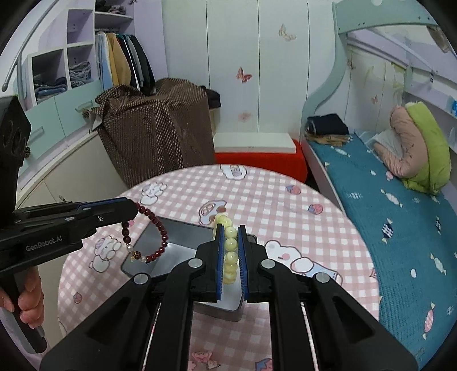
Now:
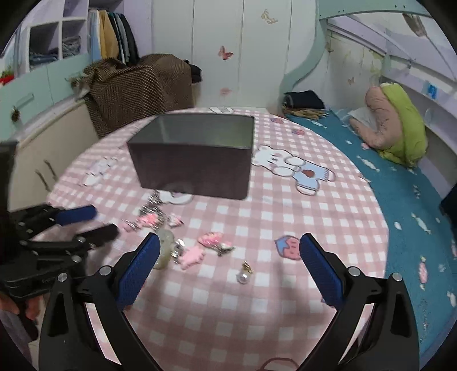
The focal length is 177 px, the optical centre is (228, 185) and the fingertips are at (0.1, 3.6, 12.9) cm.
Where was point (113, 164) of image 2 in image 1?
[118, 249]
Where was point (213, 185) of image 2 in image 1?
[209, 308]
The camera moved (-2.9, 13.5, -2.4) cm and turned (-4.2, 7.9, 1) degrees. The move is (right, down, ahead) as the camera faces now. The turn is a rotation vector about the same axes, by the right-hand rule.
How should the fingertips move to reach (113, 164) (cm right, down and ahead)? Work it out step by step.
In image 1: (118, 249)
Lens distortion: too large to triangulate
Estimated depth ≈ 25.6 cm
Right of the camera ≈ -19.8 cm
Down from the camera ≈ -3.6 cm
Offset = (right, down, depth) - fingertips = (-19.8, -3.6, 25.6) - (0.1, 3.6, 12.9) = (-19.9, -7.2, 12.7) cm
If I closed now, would that point be between the fingertips? no
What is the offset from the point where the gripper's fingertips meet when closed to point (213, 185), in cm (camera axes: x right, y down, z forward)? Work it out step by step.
In image 1: (209, 308)
Lens distortion: too large to triangulate
Estimated depth ≈ 19.3 cm
Right of the camera = (x - centre x) × depth / focal length = (213 - 228) × 19.3 / 177 = -1.6 cm
Down from the camera = (y - centre y) × depth / focal length = (185 - 185) × 19.3 / 177 = 0.0 cm
Offset = (right, down, depth) - fingertips = (-1.6, 0.0, 19.3) - (0.1, 3.6, 12.9) = (-1.7, -3.6, 6.4) cm
If I closed now, would that point be between the fingertips? no
